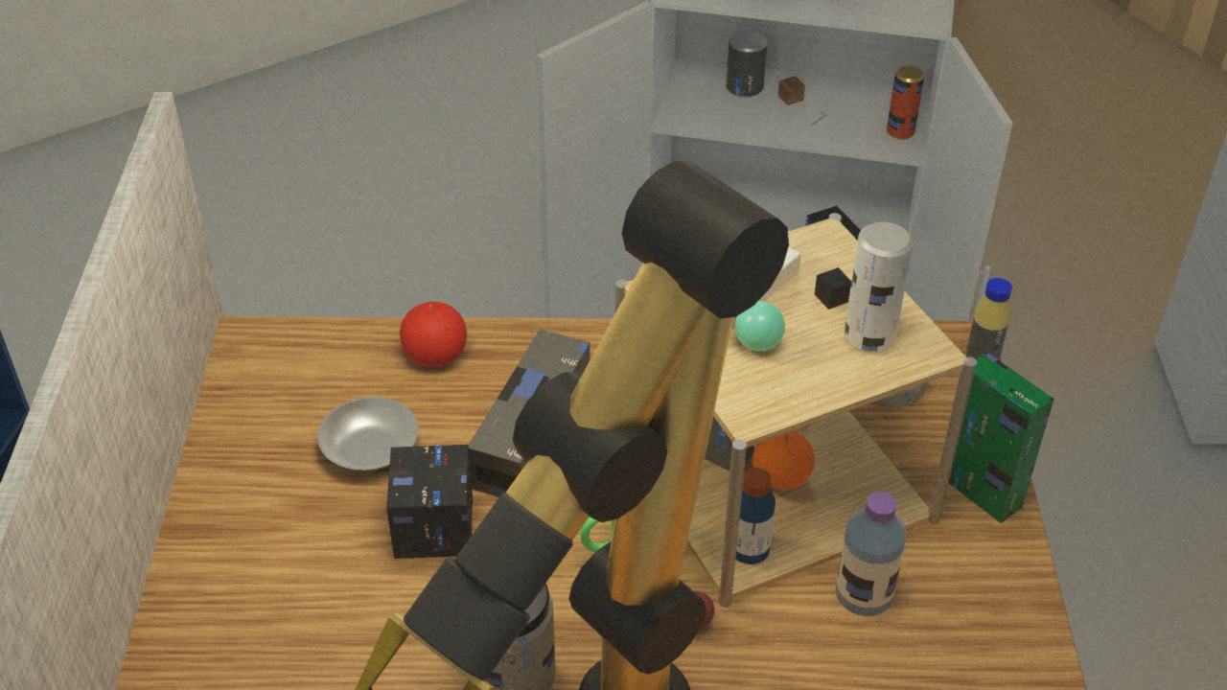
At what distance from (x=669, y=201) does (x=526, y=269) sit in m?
2.303

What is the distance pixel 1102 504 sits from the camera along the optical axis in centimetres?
292.3

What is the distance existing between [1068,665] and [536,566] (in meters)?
0.667

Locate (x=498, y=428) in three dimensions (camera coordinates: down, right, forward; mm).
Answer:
(95, -129, 1715)

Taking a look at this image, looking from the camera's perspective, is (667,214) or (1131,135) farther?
(1131,135)

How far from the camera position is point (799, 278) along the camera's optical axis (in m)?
1.634

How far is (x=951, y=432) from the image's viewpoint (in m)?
1.607

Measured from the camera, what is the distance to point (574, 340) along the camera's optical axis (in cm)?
182.1

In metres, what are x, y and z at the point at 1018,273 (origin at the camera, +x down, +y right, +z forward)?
(-0.161, 0.910, 3.416)

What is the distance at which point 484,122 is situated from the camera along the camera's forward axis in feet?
12.567

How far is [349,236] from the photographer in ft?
11.481

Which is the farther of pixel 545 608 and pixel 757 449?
pixel 757 449

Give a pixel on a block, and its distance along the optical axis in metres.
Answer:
[833, 287], 1.582 metres

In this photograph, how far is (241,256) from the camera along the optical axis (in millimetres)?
3445

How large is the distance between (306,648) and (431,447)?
253 mm

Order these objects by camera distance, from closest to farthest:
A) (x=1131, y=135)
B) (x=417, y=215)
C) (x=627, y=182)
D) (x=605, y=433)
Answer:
(x=605, y=433) → (x=627, y=182) → (x=417, y=215) → (x=1131, y=135)

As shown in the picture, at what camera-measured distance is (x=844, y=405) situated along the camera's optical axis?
149.6 cm

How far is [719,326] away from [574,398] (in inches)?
5.19
